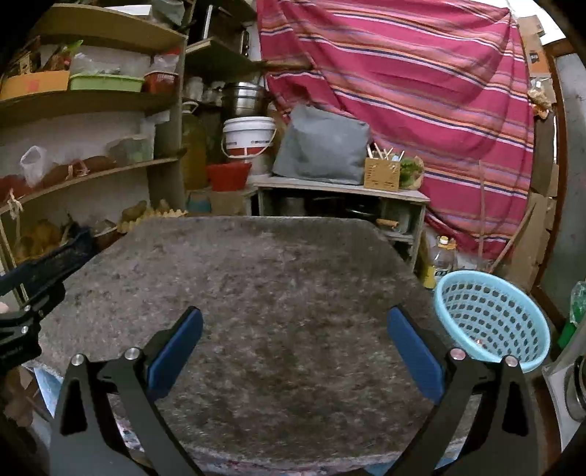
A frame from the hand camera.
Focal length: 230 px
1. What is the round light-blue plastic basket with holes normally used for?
Holding or carrying laundry or other household items
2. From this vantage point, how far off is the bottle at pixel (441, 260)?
Roughly 1021mm.
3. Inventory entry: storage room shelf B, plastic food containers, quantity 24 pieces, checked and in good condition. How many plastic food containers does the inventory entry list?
The entry lists 24 pieces.
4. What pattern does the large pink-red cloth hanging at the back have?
It has horizontal stripes in several colours.
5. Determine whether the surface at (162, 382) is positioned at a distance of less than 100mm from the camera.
Yes
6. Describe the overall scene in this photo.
A dark, mottled surface fills the middle of a cluttered room, with black gripper fingers with blue pads reaching in at the bottom. Shelves on the left hold containers and assorted items, and a small bench at the back has a bucket, a grey bag and a small box on it. A bright cloth hangs on the back wall, and a light-blue basket sits on the right.
